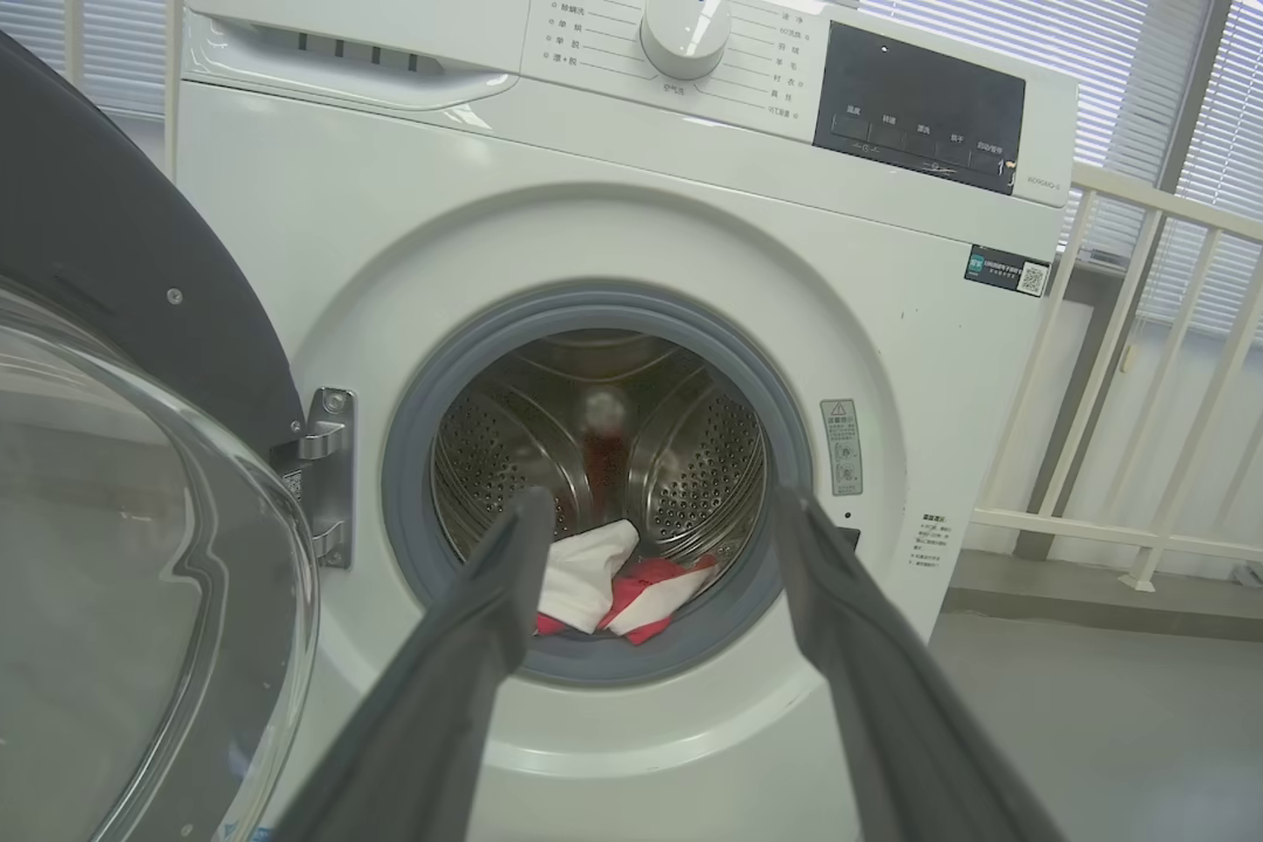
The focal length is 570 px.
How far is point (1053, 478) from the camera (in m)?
1.549
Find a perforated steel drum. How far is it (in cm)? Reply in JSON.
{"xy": [683, 457], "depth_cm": 80.4}
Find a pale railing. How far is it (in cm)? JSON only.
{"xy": [1223, 379], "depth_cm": 140.2}
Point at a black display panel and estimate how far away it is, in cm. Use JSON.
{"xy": [923, 107], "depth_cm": 38.0}
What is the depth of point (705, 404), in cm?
77.9
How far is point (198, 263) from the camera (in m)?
0.263
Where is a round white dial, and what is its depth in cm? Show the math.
Position in the image: (683, 36)
Edge pixels: (640, 40), (727, 40)
Span in the image = 727 - 640 = 87 px
Actual span ≈ 5.4 cm
Distance from the camera = focal length · actual span / span in the image = 570 · 5.4 / 87 = 35.4 cm
